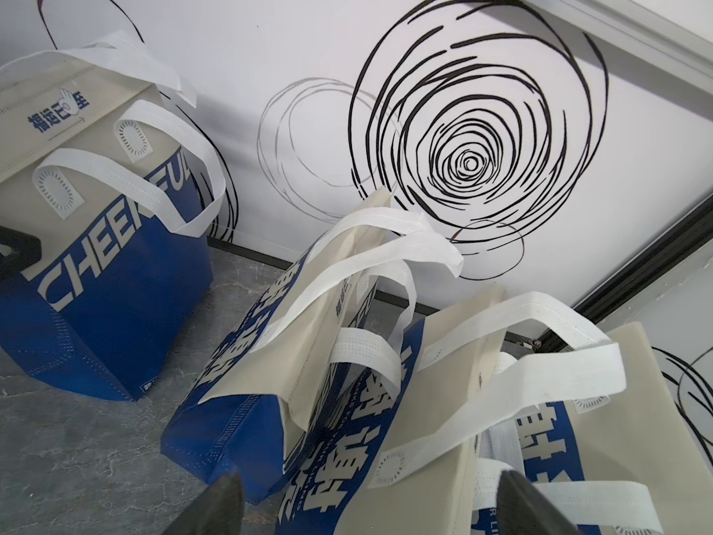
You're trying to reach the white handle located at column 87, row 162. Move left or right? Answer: left
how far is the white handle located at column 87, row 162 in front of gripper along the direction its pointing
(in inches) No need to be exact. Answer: 7 inches
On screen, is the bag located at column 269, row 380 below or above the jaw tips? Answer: above
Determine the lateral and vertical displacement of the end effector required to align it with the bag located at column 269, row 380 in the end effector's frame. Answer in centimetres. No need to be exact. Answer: left 5 centimetres, then down 2 centimetres
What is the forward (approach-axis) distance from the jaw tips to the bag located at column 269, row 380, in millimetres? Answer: 69 millimetres
